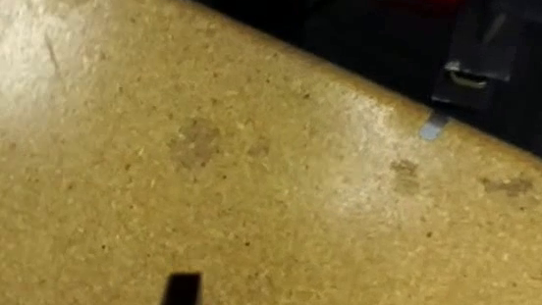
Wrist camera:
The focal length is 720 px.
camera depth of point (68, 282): 27 cm
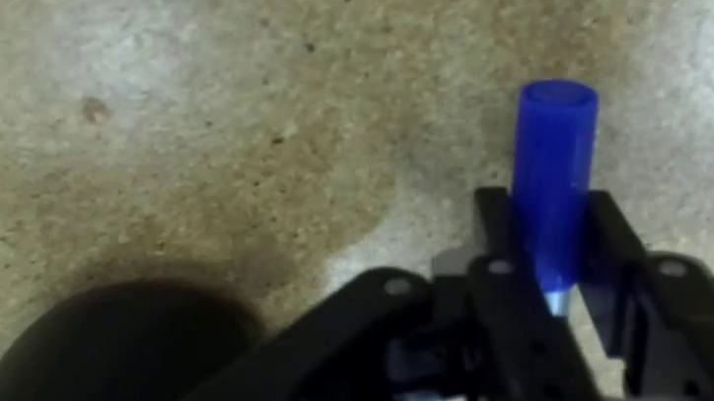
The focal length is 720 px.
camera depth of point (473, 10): 16 cm
